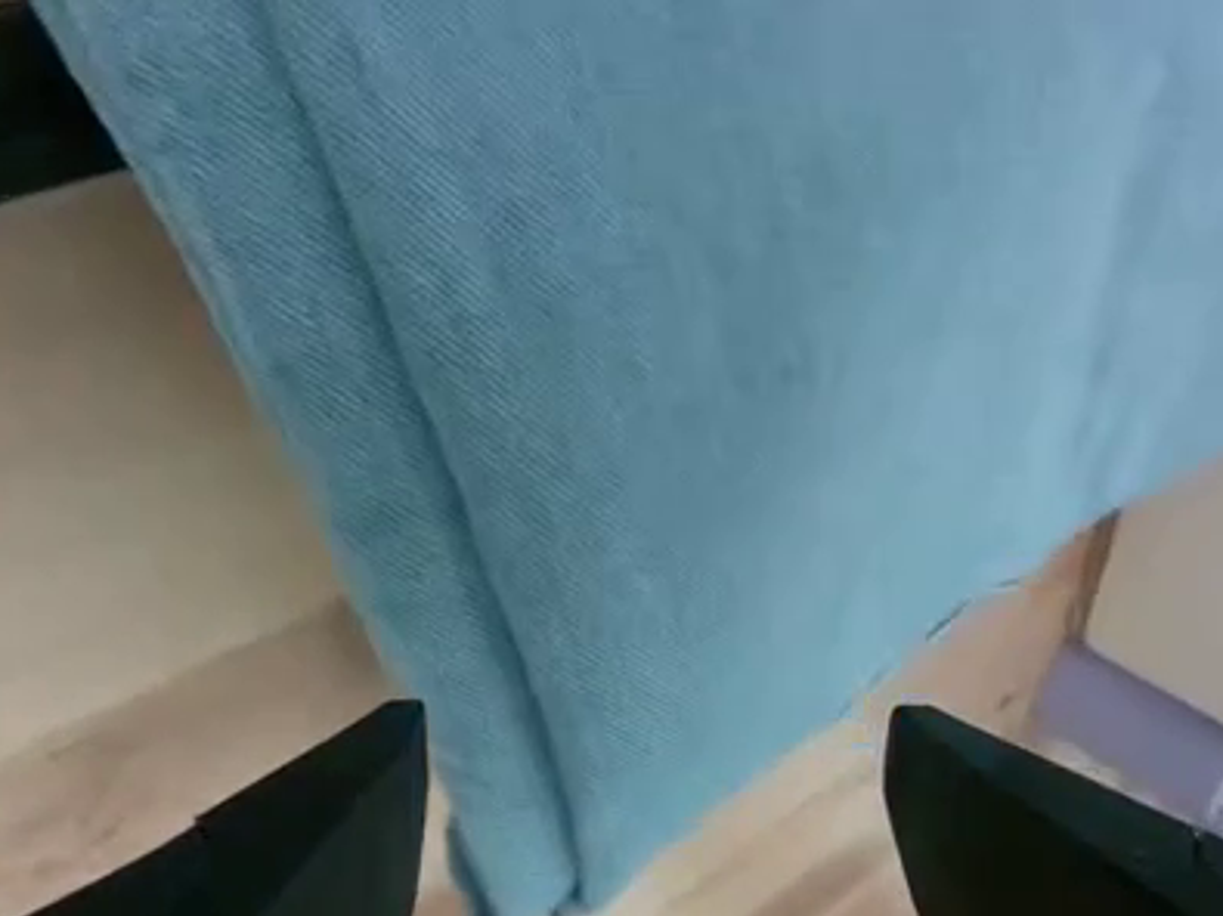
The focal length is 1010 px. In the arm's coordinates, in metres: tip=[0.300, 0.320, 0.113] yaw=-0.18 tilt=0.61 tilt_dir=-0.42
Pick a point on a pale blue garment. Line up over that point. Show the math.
Pale blue garment: at (806, 341)
Going straight down, the gripper lands at: (485, 603)
Error right in the image ≈ 0.052 m
Error up in the image ≈ 0.029 m
Image right, in the arm's axes = (cos(yaw), sin(yaw)) = (cos(-0.18), sin(-0.18)) = (0.984, -0.179)
Image up, in the arm's axes = (-sin(yaw), cos(yaw)) = (0.179, 0.984)
Move = error right × image right + error up × image up = 0.052 × (0.984, -0.179) + 0.029 × (0.179, 0.984) = (0.056, 0.019) m
New position = tip + move = (0.300, 0.320) + (0.056, 0.019) = (0.356, 0.339) m
Length of the move = √(0.056² + 0.019²) = 0.059 m
Lined up before the move (within 0.02 m)? 0.059 ≥ 0.02, so no
